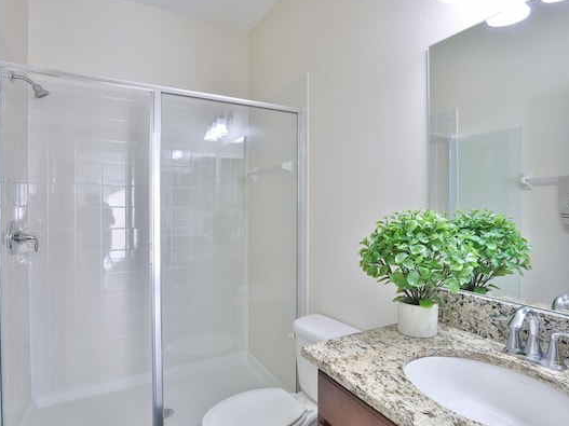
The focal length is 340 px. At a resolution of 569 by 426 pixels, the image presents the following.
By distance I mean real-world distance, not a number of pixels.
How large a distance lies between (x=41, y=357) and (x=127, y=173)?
1.31 metres

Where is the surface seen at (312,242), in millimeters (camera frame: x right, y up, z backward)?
(166, -169, -1943)

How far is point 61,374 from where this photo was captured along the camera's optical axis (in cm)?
228

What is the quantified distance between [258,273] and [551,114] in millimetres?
1825

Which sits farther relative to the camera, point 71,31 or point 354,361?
point 71,31

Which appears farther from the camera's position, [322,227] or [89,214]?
[89,214]

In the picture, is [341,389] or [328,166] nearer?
[341,389]

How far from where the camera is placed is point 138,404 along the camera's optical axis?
7.23ft

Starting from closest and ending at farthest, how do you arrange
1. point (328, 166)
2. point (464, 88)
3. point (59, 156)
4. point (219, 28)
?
point (464, 88) < point (328, 166) < point (59, 156) < point (219, 28)

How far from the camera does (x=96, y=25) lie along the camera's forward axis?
2383 millimetres

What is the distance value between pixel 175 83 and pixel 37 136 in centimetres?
98

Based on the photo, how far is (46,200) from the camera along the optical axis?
87.0 inches

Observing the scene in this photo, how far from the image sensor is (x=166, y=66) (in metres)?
2.60

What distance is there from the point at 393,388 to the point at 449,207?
69 centimetres

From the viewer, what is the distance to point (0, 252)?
5.11 ft

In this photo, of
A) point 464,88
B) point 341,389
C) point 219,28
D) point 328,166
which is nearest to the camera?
point 341,389

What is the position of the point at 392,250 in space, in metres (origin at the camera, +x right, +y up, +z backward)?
(0.33, -0.11, -1.00)

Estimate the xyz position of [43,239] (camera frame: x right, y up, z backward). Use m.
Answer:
(-1.52, -0.17, -2.21)

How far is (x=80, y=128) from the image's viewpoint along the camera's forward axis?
2282mm

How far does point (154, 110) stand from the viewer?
178cm

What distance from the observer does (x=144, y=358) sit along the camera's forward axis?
96.4 inches

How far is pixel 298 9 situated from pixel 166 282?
1844 mm

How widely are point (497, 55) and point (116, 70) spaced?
2.38 meters
